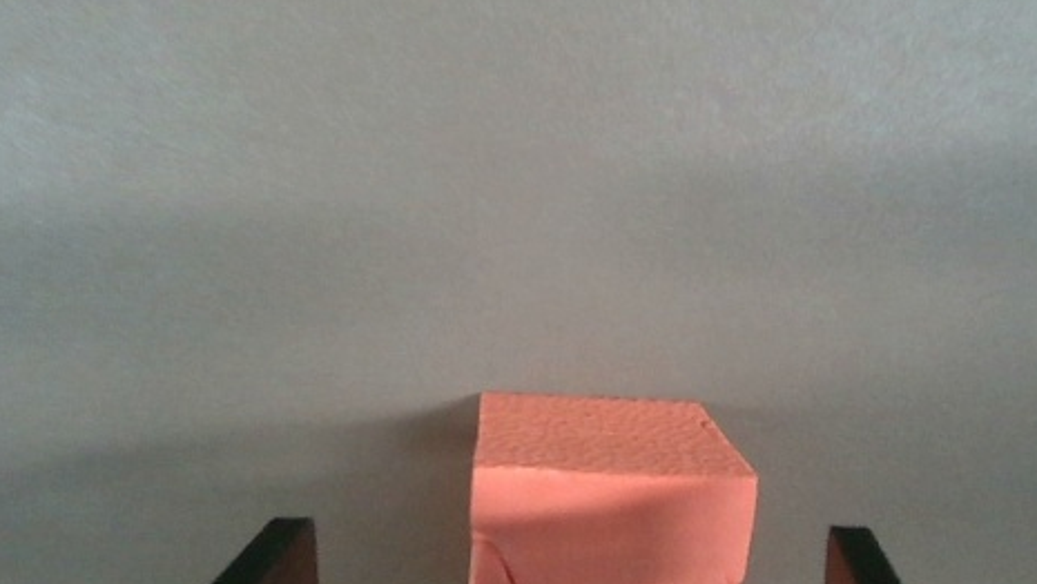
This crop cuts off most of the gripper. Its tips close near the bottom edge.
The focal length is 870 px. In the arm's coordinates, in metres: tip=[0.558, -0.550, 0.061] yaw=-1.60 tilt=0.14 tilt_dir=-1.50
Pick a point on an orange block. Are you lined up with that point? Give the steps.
Orange block: pixel (609, 576)
Going straight down, the gripper lands at: (570, 561)
Offset right in the image ≈ 0.007 m
Offset up in the image ≈ -0.004 m
Image right, in the arm's axes = (cos(yaw), sin(yaw)) = (cos(-1.60), sin(-1.60)) = (-0.029, -1.000)
Image up, in the arm's axes = (-sin(yaw), cos(yaw)) = (1.000, -0.029)
Move = offset right × image right + offset up × image up = 0.007 × (-0.029, -1.000) + (-0.004) × (1.000, -0.029) = (-0.004, -0.007) m
Goal = tip + move = (0.558, -0.550) + (-0.004, -0.007) = (0.554, -0.557) m
Length of the move = √((-0.004)² + (-0.007)²) = 0.008 m
Lined up (within 0.02 m)? 0.008 < 0.02, so yes
